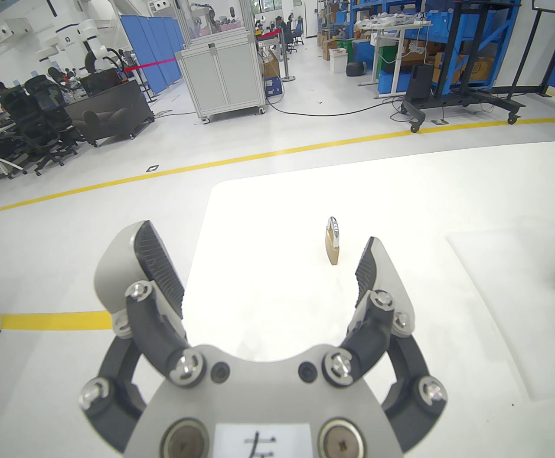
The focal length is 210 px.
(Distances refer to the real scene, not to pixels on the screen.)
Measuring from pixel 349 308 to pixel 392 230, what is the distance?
0.464 ft

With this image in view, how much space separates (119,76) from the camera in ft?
9.284

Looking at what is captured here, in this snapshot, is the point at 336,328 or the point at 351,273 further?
the point at 351,273

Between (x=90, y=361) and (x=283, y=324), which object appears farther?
(x=90, y=361)

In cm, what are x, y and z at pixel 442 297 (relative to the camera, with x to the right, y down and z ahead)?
(19.9, 7.9, 22.9)

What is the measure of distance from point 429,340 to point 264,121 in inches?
111.55

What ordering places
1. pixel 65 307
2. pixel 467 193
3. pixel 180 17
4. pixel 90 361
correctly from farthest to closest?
1. pixel 180 17
2. pixel 65 307
3. pixel 90 361
4. pixel 467 193

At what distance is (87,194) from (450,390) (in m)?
2.853

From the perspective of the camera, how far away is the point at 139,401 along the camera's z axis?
6.6 centimetres

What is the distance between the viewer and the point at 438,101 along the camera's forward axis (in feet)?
6.241

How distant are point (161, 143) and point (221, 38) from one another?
4.772 feet

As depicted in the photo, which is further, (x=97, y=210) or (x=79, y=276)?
(x=97, y=210)

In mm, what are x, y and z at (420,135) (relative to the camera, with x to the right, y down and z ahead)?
(1371, -857, 1821)

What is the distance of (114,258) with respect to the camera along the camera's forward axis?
89 mm

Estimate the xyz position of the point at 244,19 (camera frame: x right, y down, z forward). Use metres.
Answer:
(-0.289, -2.392, 2.220)

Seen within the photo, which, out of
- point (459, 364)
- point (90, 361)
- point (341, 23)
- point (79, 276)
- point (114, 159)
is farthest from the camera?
point (341, 23)

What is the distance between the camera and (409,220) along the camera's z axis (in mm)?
310

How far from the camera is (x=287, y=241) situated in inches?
12.56

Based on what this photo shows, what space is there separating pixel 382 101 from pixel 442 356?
3122 millimetres

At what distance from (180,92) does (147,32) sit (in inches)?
57.80

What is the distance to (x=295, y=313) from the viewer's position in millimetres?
246

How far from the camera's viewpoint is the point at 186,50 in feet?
7.740

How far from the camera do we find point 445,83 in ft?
6.589
